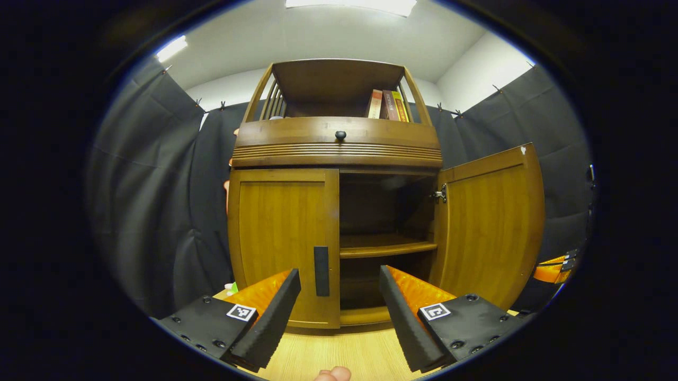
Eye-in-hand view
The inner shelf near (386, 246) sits 435 mm from the camera.
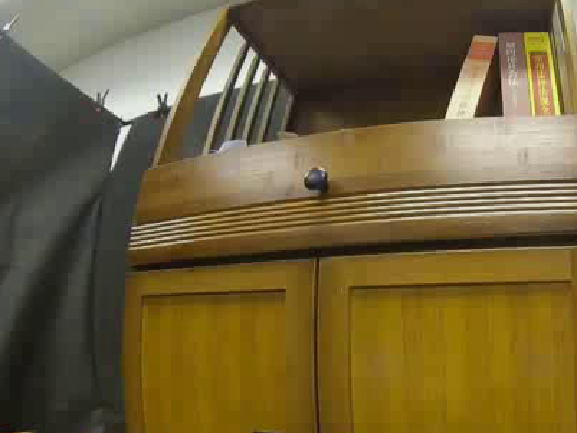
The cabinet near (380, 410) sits 385 mm from the camera.
